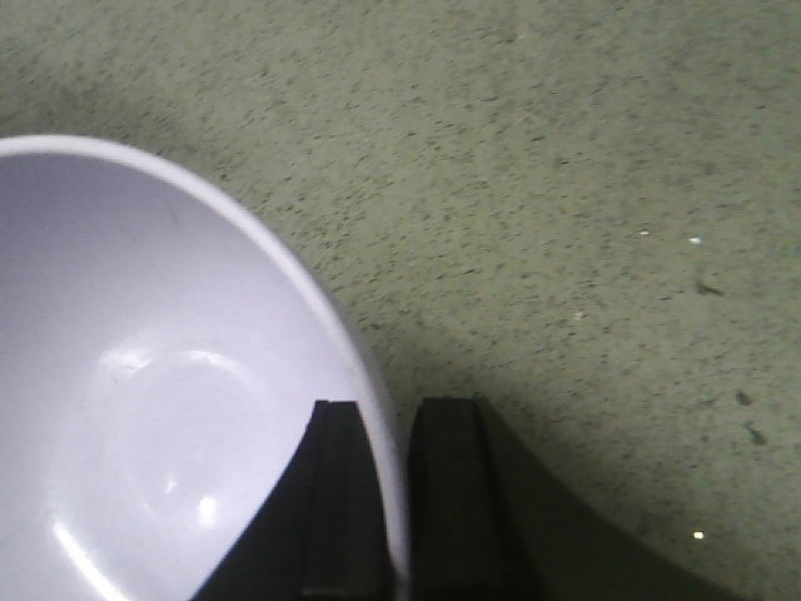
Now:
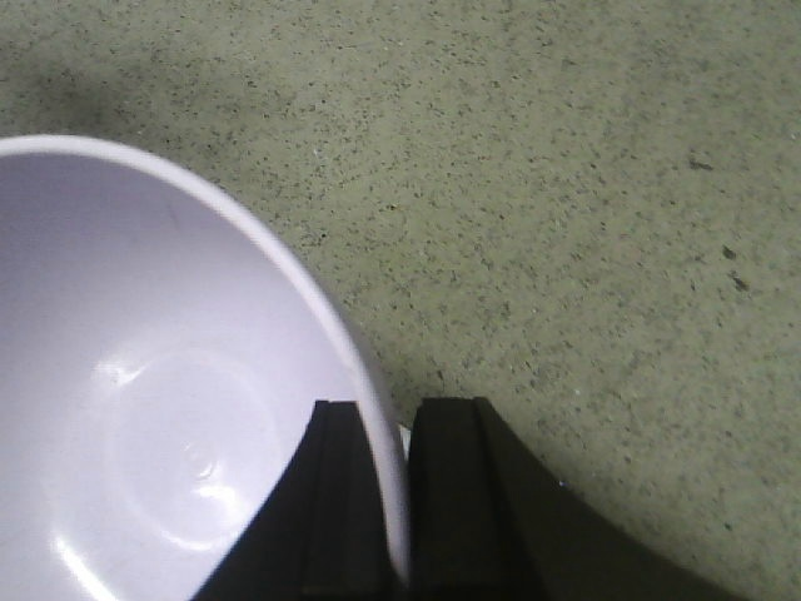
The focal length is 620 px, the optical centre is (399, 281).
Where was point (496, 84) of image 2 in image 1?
[489, 184]
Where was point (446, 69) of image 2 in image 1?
[435, 164]
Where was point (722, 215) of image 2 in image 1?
[734, 351]
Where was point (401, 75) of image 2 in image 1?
[387, 170]
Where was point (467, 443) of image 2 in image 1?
on the gripper
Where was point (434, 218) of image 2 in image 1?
[421, 341]
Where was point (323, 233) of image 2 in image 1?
hidden
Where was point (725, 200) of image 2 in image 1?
[736, 333]
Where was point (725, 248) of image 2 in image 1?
[736, 390]
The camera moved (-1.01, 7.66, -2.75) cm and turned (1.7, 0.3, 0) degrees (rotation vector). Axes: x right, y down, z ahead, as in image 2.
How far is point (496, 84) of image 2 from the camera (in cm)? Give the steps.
Match in image 1: (489, 184)
Lens distortion: small
Corrected for the turn = (489, 184) rotated by (-1.7, -0.3, 0) degrees = (485, 203)
Parallax in y = 203 - 84 = 119 px
Pixels from centre = 203 - 281 = -78 px
Depth = (focal length × move down - pixels from centre × move ahead) / parallax = (620 × 7.66 - (-78) × (-2.75)) / 119 = (4749.2 - 214.5) / 119 = 4534.7 / 119 = 38.1 cm
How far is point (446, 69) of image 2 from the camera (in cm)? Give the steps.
Match in image 1: (435, 164)
Lens distortion: small
Corrected for the turn = (435, 164) rotated by (-1.7, -0.3, 0) degrees = (432, 183)
Parallax in y = 183 - 69 = 114 px
Pixels from centre = 183 - 281 = -98 px
Depth = (focal length × move down - pixels from centre × move ahead) / parallax = (620 × 7.66 - (-98) × (-2.75)) / 114 = (4749.2 - 269.5) / 114 = 4479.7 / 114 = 39.3 cm
